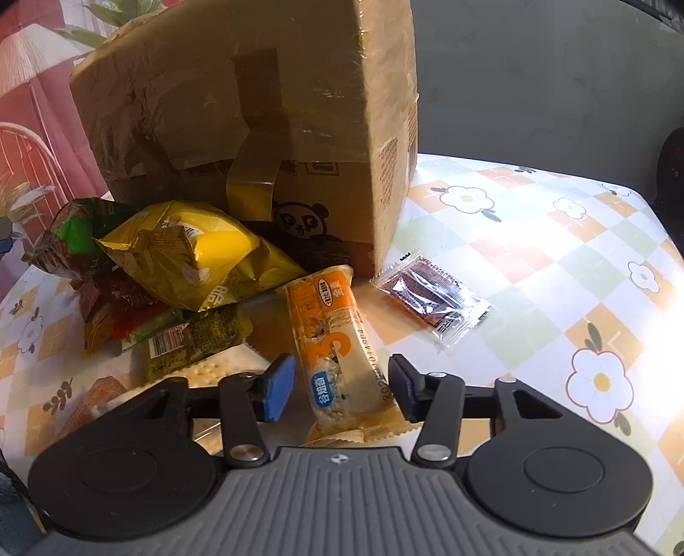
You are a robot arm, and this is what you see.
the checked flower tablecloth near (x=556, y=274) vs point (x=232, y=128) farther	checked flower tablecloth near (x=556, y=274)
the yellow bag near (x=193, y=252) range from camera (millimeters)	136
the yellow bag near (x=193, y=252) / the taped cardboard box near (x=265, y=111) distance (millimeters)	89
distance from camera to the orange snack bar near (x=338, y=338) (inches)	5.4
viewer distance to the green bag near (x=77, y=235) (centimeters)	17.8
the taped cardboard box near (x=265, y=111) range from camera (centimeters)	15.7
